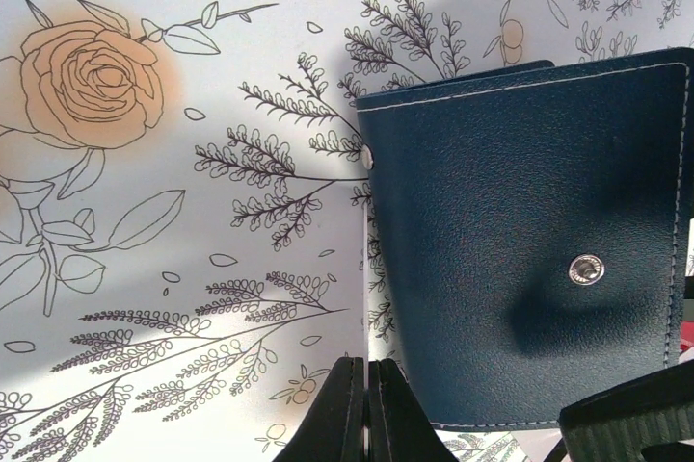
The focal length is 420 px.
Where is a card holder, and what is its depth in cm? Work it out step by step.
Location: (535, 156)
Edges: (386, 271), (688, 220)
Size in the image = √((688 - 386)² + (271 - 220)²) = 306 px
Physical size ≈ 7.8 cm
Distance = focal length · physical size / size in the image = 420 · 7.8 / 306 = 10.7 cm
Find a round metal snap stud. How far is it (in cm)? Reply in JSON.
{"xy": [586, 271], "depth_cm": 11.0}
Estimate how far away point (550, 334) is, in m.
0.117
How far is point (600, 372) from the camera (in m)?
0.119
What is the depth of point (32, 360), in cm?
9.5
